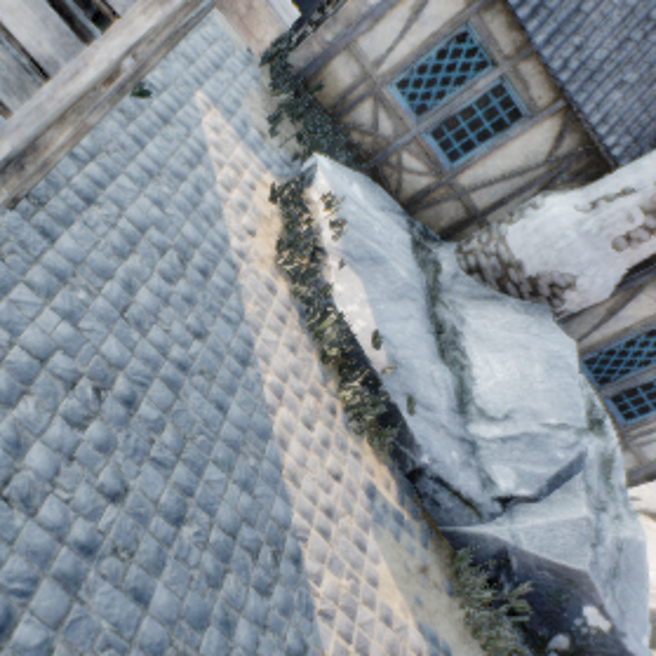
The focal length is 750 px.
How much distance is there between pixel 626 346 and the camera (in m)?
12.0

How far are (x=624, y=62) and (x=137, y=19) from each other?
374 inches

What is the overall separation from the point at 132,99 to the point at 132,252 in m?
2.06

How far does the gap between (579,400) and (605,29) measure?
4.84m

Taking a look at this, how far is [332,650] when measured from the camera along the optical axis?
238 inches

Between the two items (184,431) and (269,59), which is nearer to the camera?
(184,431)

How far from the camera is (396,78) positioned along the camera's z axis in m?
11.0

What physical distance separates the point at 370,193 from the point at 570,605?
5.99m

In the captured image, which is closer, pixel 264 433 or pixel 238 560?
pixel 238 560

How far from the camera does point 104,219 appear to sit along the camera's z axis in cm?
636

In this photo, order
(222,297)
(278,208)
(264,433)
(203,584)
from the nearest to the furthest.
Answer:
(203,584), (264,433), (222,297), (278,208)

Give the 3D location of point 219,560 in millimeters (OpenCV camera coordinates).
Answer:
(-829, 1767, 5504)

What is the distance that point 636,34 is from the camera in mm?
10672

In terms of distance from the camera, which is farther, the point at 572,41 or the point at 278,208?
the point at 572,41

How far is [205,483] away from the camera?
579 centimetres

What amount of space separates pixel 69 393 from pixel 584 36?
833 centimetres

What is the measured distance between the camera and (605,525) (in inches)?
346

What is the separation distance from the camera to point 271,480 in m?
6.48

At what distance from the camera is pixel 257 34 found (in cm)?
321

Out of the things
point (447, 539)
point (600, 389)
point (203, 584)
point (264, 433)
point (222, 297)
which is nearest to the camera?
point (203, 584)

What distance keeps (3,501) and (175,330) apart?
2.43 m

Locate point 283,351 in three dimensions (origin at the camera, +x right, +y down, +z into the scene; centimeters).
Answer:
(-48, 26, 767)

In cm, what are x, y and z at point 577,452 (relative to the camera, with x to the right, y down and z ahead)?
(294, 152, 921)
